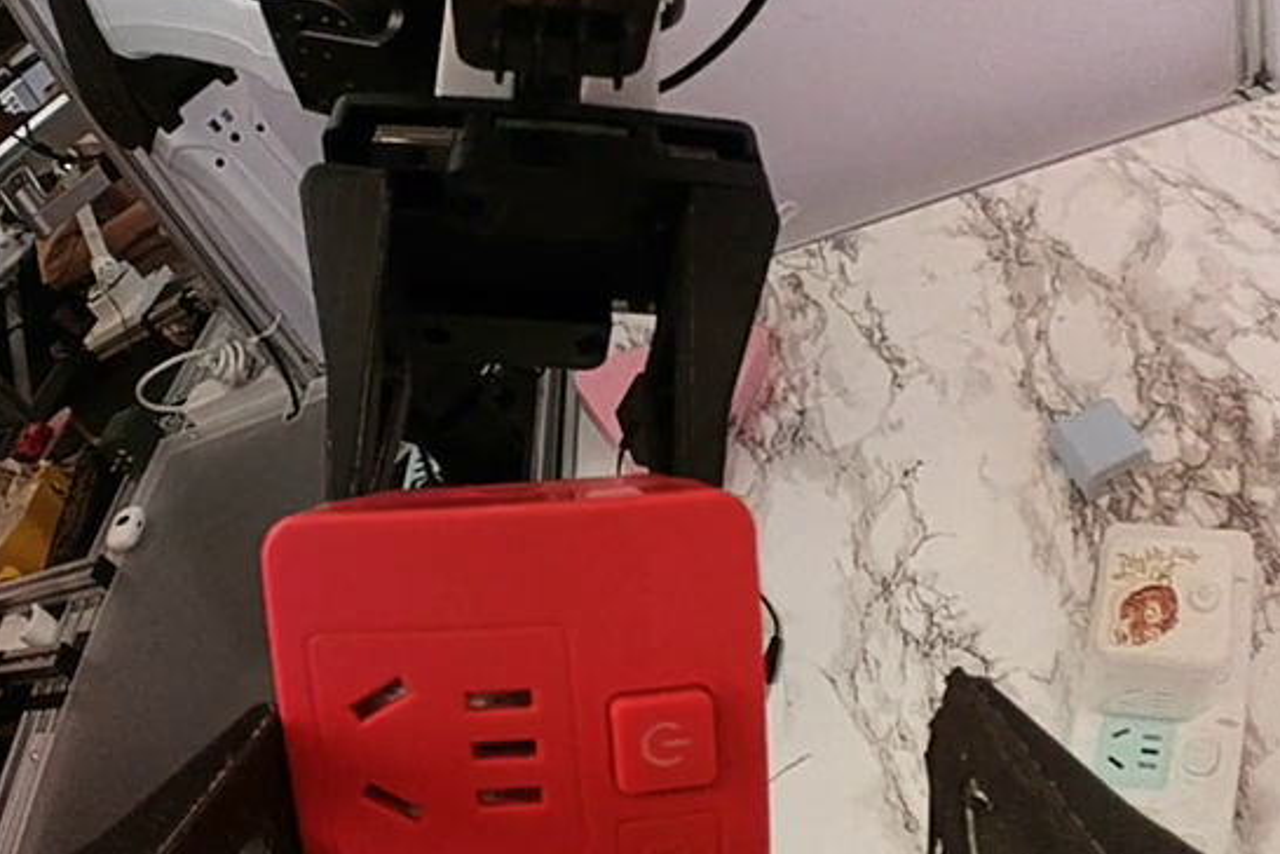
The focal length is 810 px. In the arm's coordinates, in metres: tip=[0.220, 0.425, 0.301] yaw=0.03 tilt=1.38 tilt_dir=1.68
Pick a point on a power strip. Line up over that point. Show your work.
Power strip: at (1163, 705)
Spot straight below the gripper: (608, 752)
Gap right in the picture: about 0.145 m
Gap up in the picture: about 0.062 m
Picture right, in the arm's axes = (cos(yaw), sin(yaw)) = (cos(0.03), sin(0.03)) = (1.000, 0.030)
Picture up, in the arm's axes = (-sin(yaw), cos(yaw)) = (-0.030, 1.000)
Move = gap right * picture right + gap up * picture up = 0.145 * (1.000, 0.030) + 0.062 * (-0.030, 1.000) = (0.143, 0.066) m
Goal = tip + move = (0.220, 0.425) + (0.143, 0.066) = (0.363, 0.491) m
Length of the move = sqrt(0.143^2 + 0.066^2) = 0.157 m
Lined up to begin with (within 0.02 m)? 0.157 >= 0.02, so no
